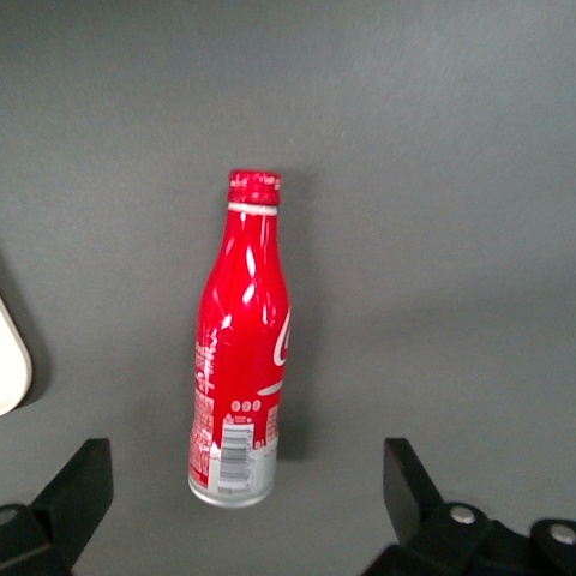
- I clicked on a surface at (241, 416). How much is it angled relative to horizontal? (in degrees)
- roughly 14°
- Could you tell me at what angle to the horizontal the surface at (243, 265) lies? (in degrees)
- roughly 15°
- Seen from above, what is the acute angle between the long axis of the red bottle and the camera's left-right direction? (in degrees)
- roughly 85°
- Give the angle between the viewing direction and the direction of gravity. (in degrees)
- roughly 10°
